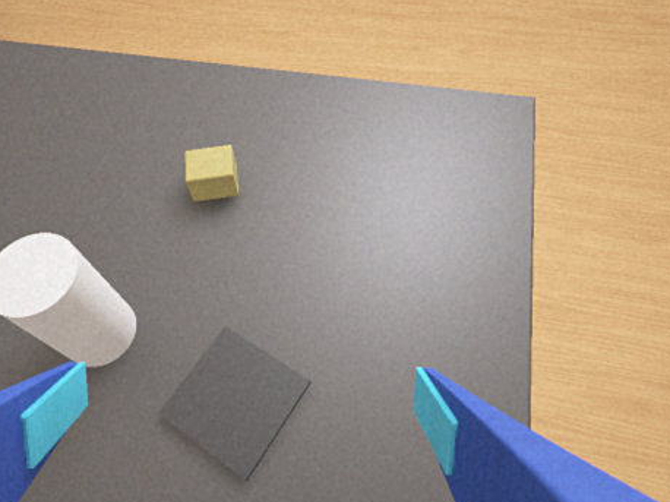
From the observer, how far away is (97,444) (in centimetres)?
21.9

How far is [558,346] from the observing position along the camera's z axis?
1.140 metres

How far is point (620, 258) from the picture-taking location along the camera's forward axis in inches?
49.67

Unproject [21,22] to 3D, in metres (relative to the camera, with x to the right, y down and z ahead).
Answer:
(-1.259, -0.913, 1.798)

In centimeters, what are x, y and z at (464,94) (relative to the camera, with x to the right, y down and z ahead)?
(8.8, -10.9, 34.1)

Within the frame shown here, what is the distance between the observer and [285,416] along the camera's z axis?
0.733 feet

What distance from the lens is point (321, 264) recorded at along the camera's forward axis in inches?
10.69

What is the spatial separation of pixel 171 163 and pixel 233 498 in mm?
211

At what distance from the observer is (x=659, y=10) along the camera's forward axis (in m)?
1.766

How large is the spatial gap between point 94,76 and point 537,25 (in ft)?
5.781

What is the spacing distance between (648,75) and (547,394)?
44.71 inches

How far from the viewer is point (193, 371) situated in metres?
0.234

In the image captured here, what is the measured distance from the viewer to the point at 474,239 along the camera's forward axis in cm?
28.1

